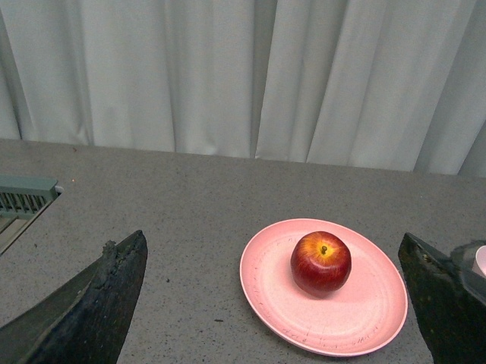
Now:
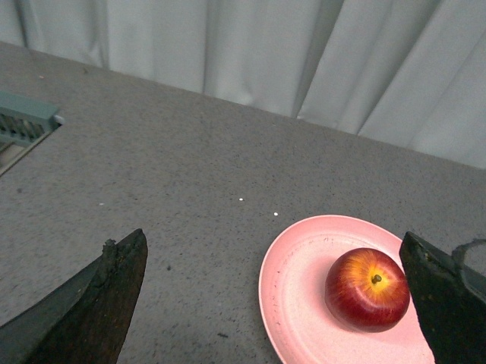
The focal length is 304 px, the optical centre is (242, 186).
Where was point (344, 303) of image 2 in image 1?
[303, 271]
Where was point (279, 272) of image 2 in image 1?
[256, 268]
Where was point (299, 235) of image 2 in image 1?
[267, 238]
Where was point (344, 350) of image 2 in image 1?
[314, 313]
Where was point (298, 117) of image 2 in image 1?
[256, 156]
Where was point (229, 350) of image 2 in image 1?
[225, 329]
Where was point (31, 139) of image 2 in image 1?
[33, 211]
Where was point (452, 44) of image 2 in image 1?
[352, 84]
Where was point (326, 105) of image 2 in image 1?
[275, 143]
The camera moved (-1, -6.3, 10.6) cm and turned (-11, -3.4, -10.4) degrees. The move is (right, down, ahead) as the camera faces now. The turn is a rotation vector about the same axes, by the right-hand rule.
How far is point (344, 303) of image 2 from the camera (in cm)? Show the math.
In image 1: (303, 271)
Lens distortion: small
With the camera's turn undone = (303, 271) rotated by (11, 3.4, 10.4) degrees = (308, 222)
Disparity in y = 222 - 303 = -81 px
Pixels from centre = 222 - 186 = 36 px
Depth = (focal length · move down - pixels from centre · move ahead) / disparity = (304 · (-6.3) - 36 · 10.6) / (-81) = (-1915.2 - 381.6) / (-81) = -2296.8 / (-81) = 28.4 cm
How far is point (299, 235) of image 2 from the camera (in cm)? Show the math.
In image 1: (267, 238)
Lens distortion: small
With the camera's turn undone = (267, 238) rotated by (11, 3.4, 10.4) degrees = (280, 185)
Disparity in y = 185 - 235 = -50 px
Pixels from centre = 185 - 186 = -1 px
Depth = (focal length · move down - pixels from centre · move ahead) / disparity = (304 · (-6.3) - (-1) · 10.6) / (-50) = (-1915.2 - (-10.6)) / (-50) = -1904.6 / (-50) = 38.1 cm
